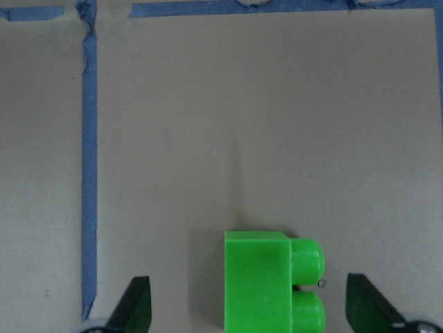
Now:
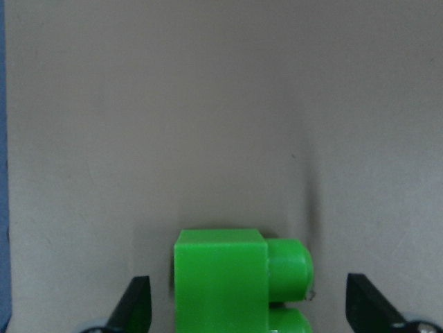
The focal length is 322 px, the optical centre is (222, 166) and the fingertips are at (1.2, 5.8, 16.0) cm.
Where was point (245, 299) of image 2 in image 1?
[275, 282]
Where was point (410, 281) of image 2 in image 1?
[401, 273]
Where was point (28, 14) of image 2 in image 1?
[114, 71]
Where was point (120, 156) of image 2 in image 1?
[180, 175]
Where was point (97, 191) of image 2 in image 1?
[163, 201]
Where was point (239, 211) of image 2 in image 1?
[268, 217]
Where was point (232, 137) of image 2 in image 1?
[263, 161]
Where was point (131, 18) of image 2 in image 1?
[189, 74]
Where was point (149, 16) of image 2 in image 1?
[202, 73]
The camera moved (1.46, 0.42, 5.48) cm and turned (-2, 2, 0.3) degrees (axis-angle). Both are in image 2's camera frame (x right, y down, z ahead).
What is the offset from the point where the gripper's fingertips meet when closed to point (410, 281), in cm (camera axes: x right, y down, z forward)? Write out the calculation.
Same point in image 1: (401, 273)
Lens distortion: small
Without the rotation = (401, 273) rotated by (2, -2, -0.3) degrees = (385, 258)
Parallax in x = 385 - 410 = -25 px
Pixels from centre = 385 - 222 = 163 px
Depth = (focal length * move right - pixels from centre * move ahead) / parallax = (322 * 1.46 - 163 * 5.48) / (-25) = (470.12 - 893.24) / (-25) = -423.12 / (-25) = 16.9 cm
Right of the camera = (x - centre x) * depth / focal length = (410 - 222) * 16.9 / 322 = 9.9 cm
Down from the camera = (y - centre y) * depth / focal length = (281 - 166) * 16.9 / 322 = 6.0 cm
From the fingertips = (right, down, depth) - fingertips = (9.9, 6.0, 16.9) - (1.2, 5.8, 16.0) = (8.7, 0.2, 0.9) cm
Would the fingertips close on that exact spot? no
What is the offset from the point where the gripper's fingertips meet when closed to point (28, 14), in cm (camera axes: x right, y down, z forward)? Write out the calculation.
Same point in image 1: (114, 71)
Lens distortion: small
Without the rotation = (114, 71) rotated by (2, -2, -0.3) degrees = (100, 58)
Parallax in x = 100 - 28 = 72 px
Pixels from centre = 100 - 222 = -122 px
Depth = (focal length * move right - pixels from centre * move ahead) / parallax = (322 * 1.46 - (-122) * 5.48) / 72 = (470.12 - (-668.56)) / 72 = 1138.68 / 72 = 15.8 cm
Right of the camera = (x - centre x) * depth / focal length = (28 - 222) * 15.8 / 322 = -9.5 cm
Down from the camera = (y - centre y) * depth / focal length = (14 - 166) * 15.8 / 322 = -7.5 cm
From the fingertips = (right, down, depth) - fingertips = (-9.5, -7.5, 15.8) - (1.2, 5.8, 16.0) = (-10.7, -13.3, -0.2) cm
Would the fingertips close on that exact spot? no
